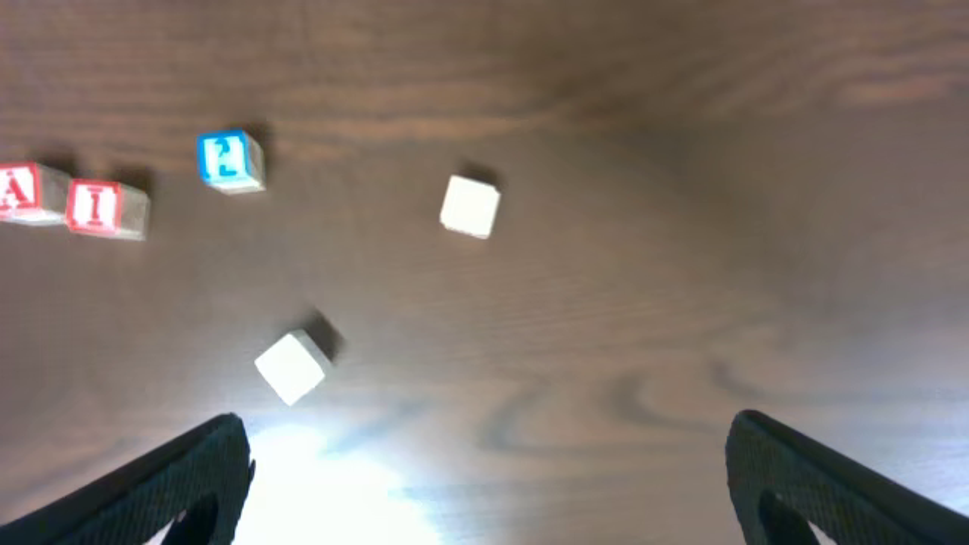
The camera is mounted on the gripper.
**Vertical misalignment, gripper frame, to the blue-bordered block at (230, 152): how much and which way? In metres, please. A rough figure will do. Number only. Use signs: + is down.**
-0.01

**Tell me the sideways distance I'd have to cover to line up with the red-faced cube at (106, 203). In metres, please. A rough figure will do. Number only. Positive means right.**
-0.23

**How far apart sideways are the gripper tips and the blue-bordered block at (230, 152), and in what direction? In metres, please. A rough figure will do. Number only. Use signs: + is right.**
-0.16

